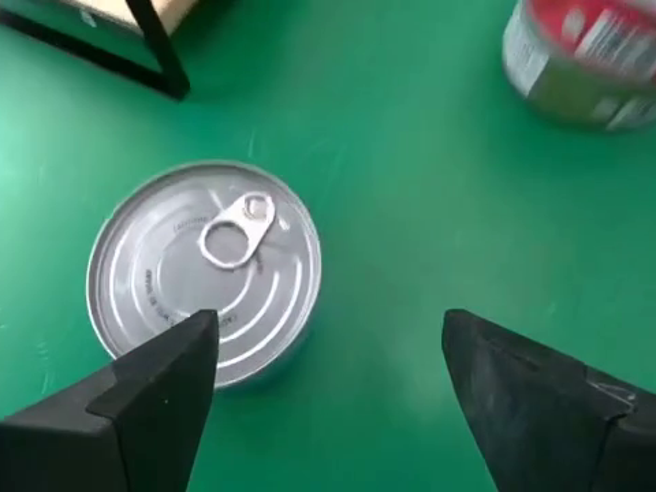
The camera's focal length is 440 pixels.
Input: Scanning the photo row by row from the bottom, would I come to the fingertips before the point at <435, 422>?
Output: no
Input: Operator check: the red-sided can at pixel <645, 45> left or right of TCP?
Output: right
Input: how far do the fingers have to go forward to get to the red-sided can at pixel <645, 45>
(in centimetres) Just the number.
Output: 7.2
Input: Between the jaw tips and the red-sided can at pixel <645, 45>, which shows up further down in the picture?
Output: the jaw tips
